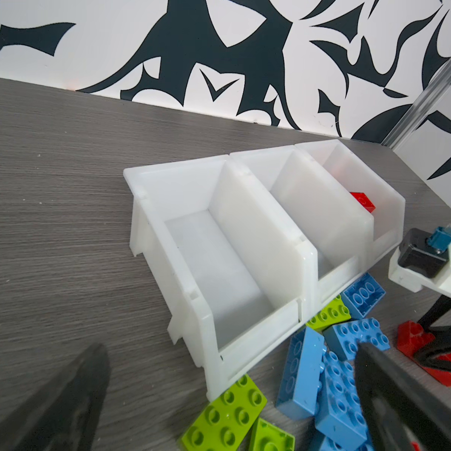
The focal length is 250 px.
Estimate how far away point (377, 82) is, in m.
0.642
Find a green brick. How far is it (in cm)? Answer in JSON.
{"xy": [218, 431], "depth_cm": 17.8}
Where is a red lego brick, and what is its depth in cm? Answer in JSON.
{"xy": [414, 338], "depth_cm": 29.2}
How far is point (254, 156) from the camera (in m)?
0.316
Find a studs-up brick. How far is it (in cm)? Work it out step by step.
Position in the image: (303, 365)
Edge pixels: (284, 369), (319, 377)
Size in the image = sqrt((319 - 284)^2 + (377 - 369)^2) = 36 px
Actual size ≈ 3.2 cm
Distance = focal length * actual size / size in the image = 250 * 3.2 / 36 = 22.2 cm
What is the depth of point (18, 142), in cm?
30.7
